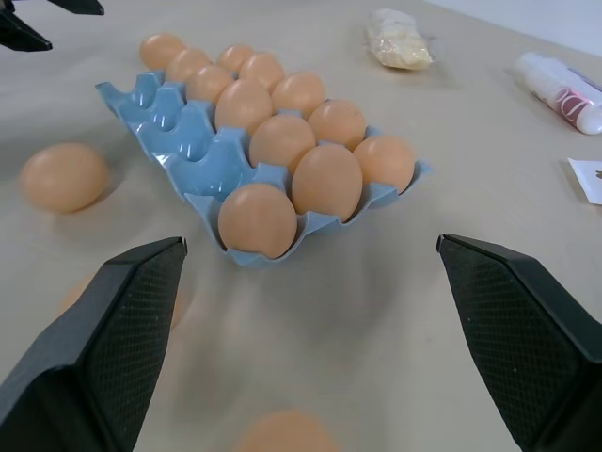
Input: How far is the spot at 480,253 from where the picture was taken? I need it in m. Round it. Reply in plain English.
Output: 0.08 metres from the camera.
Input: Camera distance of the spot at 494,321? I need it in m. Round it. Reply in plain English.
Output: Somewhere near 0.08 metres.
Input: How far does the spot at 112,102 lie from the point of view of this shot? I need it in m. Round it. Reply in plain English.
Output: 0.28 metres or so.
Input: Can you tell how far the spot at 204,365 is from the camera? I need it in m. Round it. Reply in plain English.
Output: Maybe 0.17 metres.
